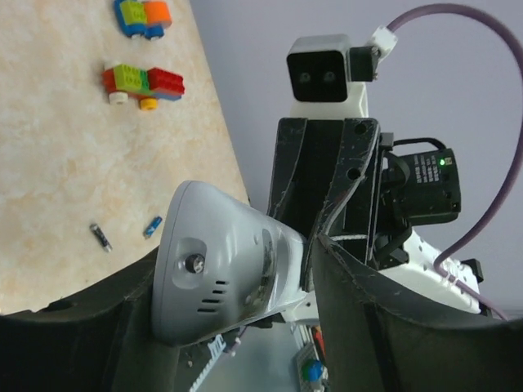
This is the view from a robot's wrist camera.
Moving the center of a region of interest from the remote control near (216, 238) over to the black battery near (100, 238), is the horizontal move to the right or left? Left.
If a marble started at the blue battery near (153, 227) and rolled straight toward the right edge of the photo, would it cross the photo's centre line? Yes.
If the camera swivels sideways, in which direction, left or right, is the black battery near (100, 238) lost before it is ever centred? Right.
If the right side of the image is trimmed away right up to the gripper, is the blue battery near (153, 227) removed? No.
